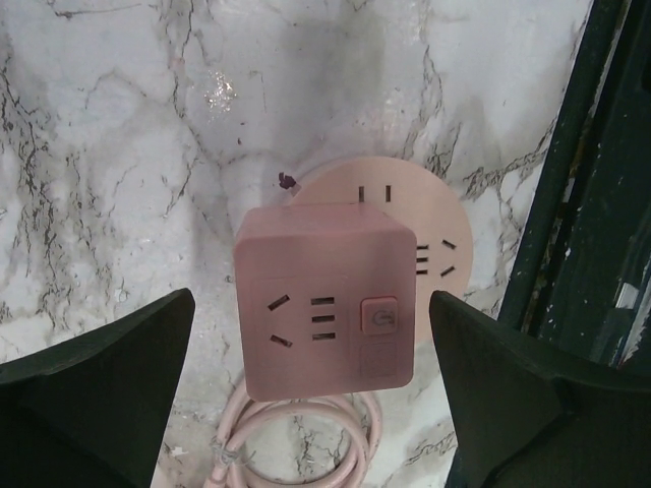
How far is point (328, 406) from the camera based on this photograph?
0.239 metres

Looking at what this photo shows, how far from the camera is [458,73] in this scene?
0.205m

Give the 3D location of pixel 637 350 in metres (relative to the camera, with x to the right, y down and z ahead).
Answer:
(0.203, 0.067, 0.259)

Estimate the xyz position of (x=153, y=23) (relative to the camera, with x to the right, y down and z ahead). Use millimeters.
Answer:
(-81, -103, 181)

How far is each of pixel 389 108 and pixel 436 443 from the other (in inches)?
8.31

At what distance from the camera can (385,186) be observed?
0.185 meters

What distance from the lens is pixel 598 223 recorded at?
0.237 metres

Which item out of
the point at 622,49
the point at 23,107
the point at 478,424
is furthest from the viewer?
the point at 622,49

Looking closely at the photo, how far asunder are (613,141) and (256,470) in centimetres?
28.8

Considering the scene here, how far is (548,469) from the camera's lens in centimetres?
7.2

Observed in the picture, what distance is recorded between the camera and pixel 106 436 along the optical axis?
0.091m

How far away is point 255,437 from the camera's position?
24.0 cm

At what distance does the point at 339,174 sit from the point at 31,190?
0.149 meters

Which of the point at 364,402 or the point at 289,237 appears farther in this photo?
the point at 364,402

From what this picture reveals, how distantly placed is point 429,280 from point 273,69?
0.129 meters

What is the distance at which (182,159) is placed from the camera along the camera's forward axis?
0.196 metres

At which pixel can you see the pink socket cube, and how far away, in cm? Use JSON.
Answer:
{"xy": [305, 264], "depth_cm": 12.4}

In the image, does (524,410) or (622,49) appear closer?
(524,410)
